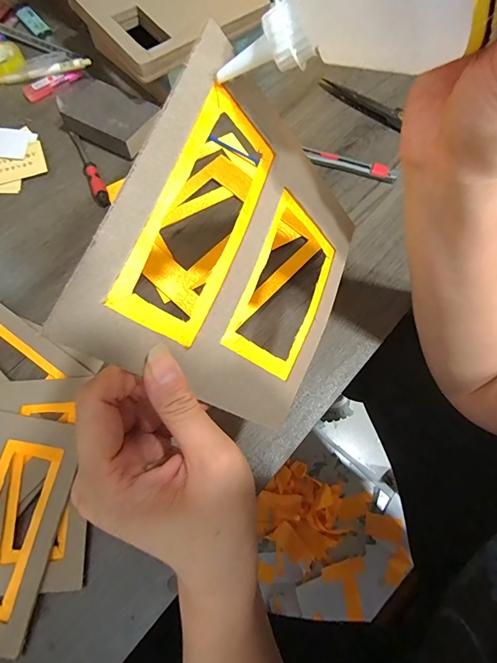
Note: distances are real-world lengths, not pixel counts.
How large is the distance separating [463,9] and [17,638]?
0.445m

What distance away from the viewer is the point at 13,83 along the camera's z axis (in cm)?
49.4

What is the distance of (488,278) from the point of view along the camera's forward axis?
0.264 m

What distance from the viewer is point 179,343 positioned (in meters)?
0.191

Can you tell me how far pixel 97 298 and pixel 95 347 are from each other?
0.068 ft

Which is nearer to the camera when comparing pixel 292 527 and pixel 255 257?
pixel 255 257

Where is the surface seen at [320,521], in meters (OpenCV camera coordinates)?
(0.178, 0.472, 0.944)

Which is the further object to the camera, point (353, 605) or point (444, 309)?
point (353, 605)

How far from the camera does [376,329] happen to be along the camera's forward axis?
14.63 inches

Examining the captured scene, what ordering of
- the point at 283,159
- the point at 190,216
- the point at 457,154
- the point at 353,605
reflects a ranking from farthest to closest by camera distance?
the point at 353,605 > the point at 190,216 > the point at 283,159 > the point at 457,154

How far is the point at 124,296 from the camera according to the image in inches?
6.51

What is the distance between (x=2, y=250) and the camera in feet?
1.344

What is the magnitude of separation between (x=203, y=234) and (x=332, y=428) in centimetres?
77.3

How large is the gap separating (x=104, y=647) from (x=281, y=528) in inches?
28.76

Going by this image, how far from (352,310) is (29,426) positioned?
319mm

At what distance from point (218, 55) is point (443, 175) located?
13.4 cm

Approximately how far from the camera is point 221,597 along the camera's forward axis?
7.20 inches

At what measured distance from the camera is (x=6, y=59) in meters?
0.504

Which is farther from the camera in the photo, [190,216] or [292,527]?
[292,527]

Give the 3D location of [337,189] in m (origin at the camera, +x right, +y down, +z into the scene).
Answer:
(0.103, -0.165, 0.440)

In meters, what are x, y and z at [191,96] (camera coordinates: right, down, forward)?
(-0.027, -0.110, 0.178)

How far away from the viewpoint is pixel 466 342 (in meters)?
0.304

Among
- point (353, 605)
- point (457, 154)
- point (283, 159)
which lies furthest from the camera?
point (353, 605)
